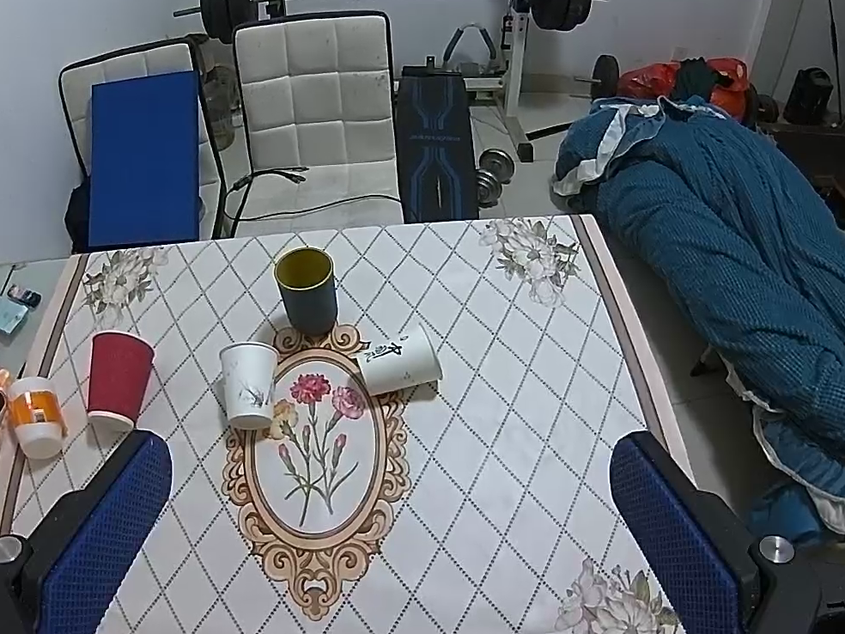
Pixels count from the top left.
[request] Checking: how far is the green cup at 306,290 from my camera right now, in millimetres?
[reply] 640 mm
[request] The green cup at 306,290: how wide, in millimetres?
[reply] 68 mm
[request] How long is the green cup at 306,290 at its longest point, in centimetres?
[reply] 12.2 cm
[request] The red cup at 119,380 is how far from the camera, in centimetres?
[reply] 60.7 cm
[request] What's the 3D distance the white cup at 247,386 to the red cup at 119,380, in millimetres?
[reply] 176 mm
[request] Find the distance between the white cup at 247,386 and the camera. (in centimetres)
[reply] 60.5 cm
